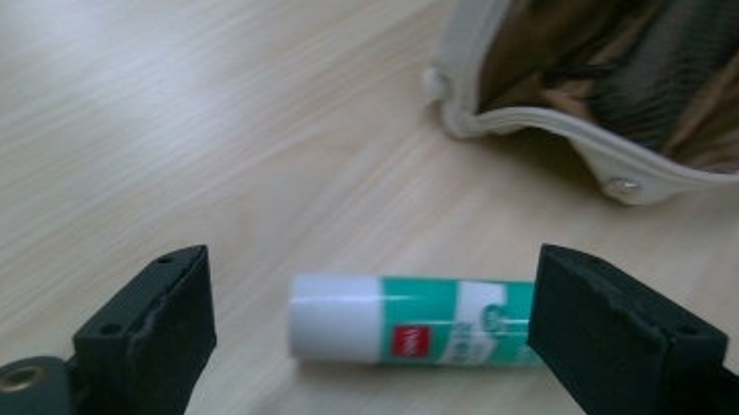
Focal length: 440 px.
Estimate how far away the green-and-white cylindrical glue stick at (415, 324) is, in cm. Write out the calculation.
Actual size ≈ 2.5 cm
Opposite edges: (414, 363), (417, 278)
Size in the image = sqrt((417 - 414)^2 + (363 - 278)^2) = 85 px
Depth = focal length * actual size / size in the image = 440 * 2.5 / 85 = 12.9 cm
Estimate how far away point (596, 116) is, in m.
0.150
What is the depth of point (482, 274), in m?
0.159
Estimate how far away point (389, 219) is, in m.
0.173
